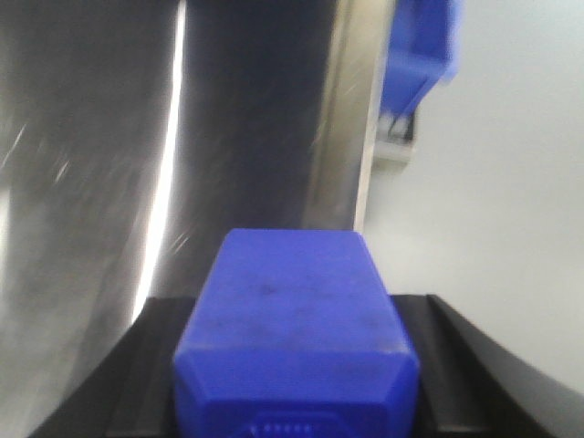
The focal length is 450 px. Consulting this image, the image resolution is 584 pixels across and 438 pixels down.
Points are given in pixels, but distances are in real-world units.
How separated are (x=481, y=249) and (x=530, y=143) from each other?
1.209ft

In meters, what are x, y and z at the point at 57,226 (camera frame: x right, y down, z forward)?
(-0.133, 0.013, 0.260)

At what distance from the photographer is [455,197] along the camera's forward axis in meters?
1.05

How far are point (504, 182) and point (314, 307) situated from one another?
3.680ft

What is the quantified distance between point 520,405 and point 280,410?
0.03 m

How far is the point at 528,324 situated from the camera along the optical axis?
3.228 ft

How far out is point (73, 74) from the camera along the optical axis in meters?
0.30

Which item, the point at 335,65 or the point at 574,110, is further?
the point at 574,110

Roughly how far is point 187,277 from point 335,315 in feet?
0.59

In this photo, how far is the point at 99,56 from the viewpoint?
12.06 inches

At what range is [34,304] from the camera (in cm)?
24.3

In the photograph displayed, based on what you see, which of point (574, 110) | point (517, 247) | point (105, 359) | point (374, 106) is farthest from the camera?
point (574, 110)

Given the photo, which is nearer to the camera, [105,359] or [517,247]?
[105,359]

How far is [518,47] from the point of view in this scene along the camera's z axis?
4.384 ft

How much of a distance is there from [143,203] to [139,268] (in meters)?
0.04

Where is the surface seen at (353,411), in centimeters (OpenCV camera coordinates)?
(0.9, 3.1, 6.6)

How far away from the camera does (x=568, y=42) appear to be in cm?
134.9

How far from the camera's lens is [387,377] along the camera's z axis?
0.07m

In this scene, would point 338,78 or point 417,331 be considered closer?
point 417,331

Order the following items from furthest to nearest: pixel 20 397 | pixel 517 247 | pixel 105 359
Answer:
pixel 517 247
pixel 20 397
pixel 105 359

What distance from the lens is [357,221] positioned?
0.890 feet

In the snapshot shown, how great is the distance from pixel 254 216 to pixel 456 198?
2.886 ft

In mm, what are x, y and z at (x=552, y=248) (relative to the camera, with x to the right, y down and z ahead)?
(616, 106, 1060)
